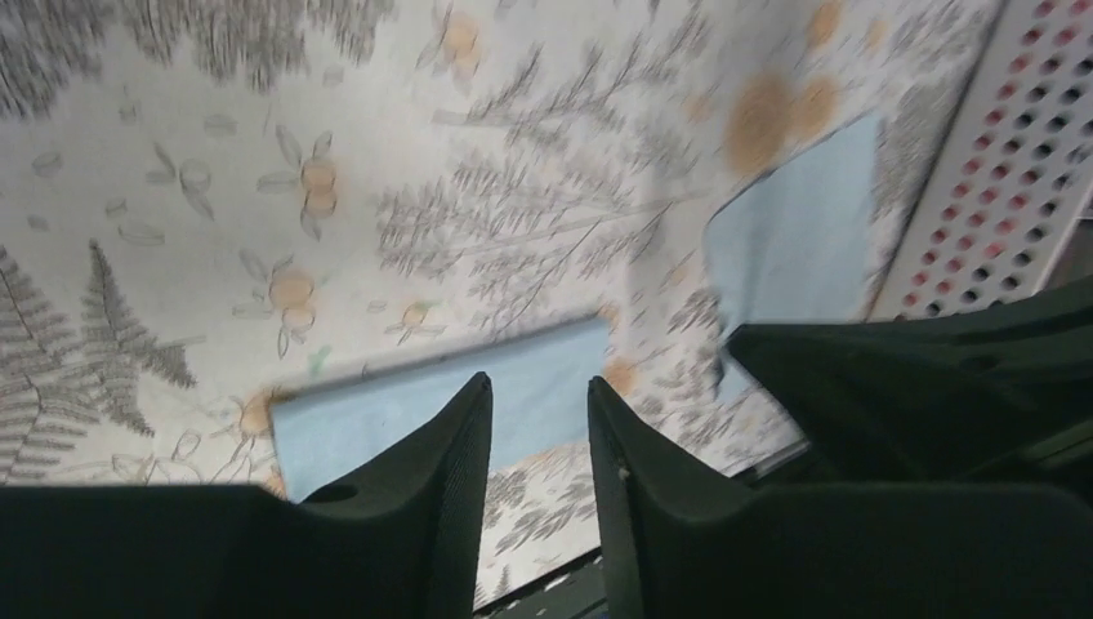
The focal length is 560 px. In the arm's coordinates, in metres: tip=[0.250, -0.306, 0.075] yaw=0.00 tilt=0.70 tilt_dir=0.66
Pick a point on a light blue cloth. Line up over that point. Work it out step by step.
Light blue cloth: pixel (339, 424)
Spot straight below the gripper: (436, 293)
Error right in the picture: about -0.041 m
Error up in the picture: about -0.041 m
Picture right, in the arm's axes = (cos(yaw), sin(yaw)) = (cos(0.00), sin(0.00)) = (1.000, 0.000)
Picture up, in the arm's axes = (-sin(yaw), cos(yaw)) = (0.000, 1.000)
Move = error right * picture right + error up * picture up = -0.041 * (1.000, 0.000) + (-0.041) * (0.000, 1.000) = (-0.041, -0.041) m
New position = tip + move = (0.250, -0.306) + (-0.041, -0.041) = (0.209, -0.347) m
Distance to move = sqrt((-0.041)^2 + (-0.041)^2) = 0.058 m
Lined up before moving (within 0.02 m)? 0.058 >= 0.02, so no
